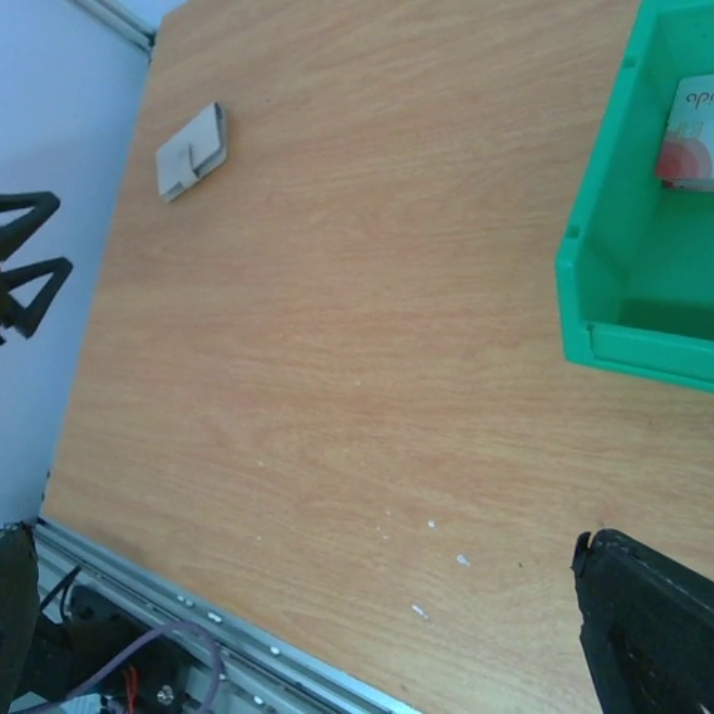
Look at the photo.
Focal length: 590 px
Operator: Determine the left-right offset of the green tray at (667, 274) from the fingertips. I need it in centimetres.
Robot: 20.1 centimeters to the right
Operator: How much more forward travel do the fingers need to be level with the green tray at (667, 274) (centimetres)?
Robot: 24.0 centimeters
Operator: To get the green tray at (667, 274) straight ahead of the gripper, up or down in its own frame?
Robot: down
